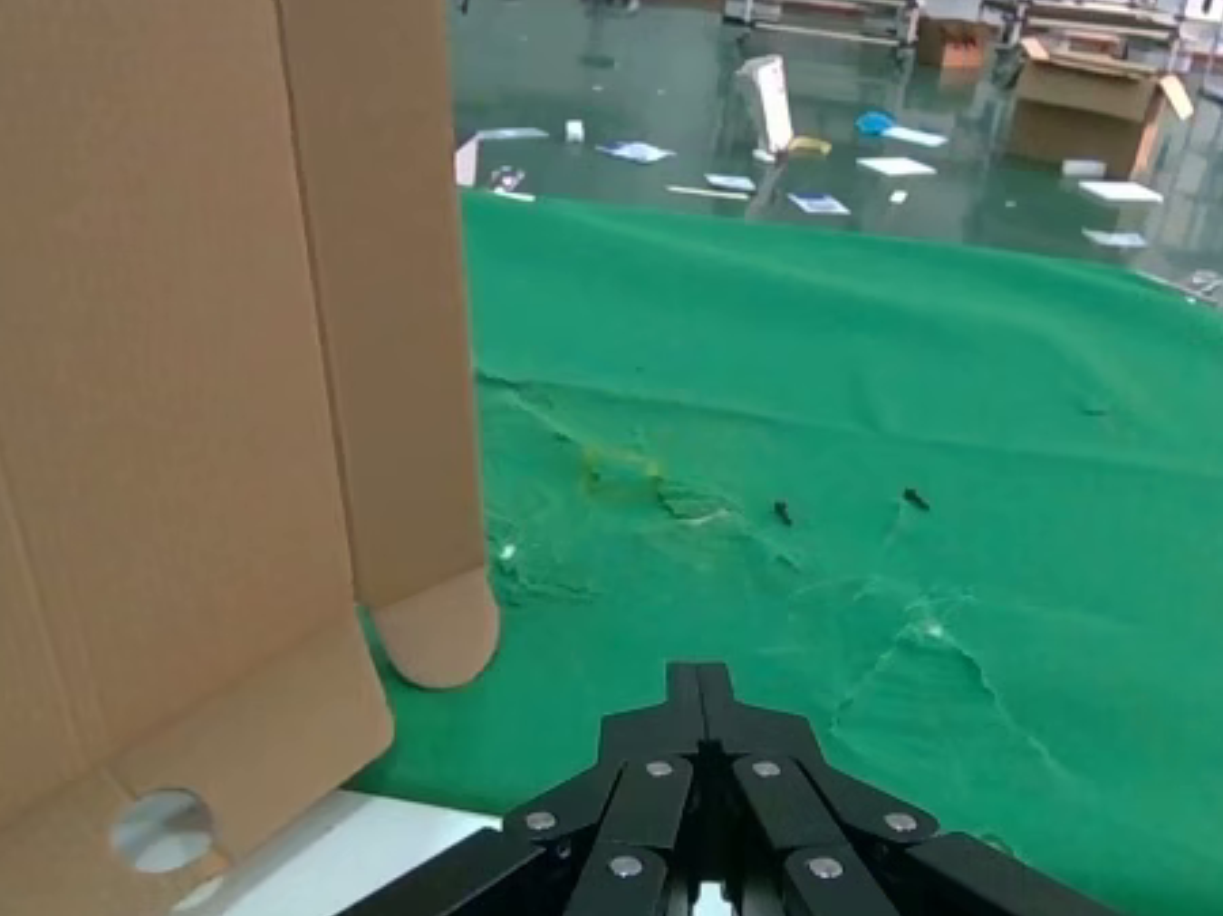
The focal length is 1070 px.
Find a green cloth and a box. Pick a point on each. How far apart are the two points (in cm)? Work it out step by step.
Green cloth: at (1167, 642), depth ≈ 41.6 cm
Box: at (1083, 110), depth ≈ 435.6 cm
Difference across the image ≈ 193.3 cm
Depth difference = 435.6 − 41.6 = 394.0 cm
Straight-line distance = √(difference across the image² + depth difference²) = √(193.3² + 394.0²) = 438.9 cm
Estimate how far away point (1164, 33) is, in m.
5.79
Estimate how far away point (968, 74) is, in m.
6.08
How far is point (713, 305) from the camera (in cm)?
67.7
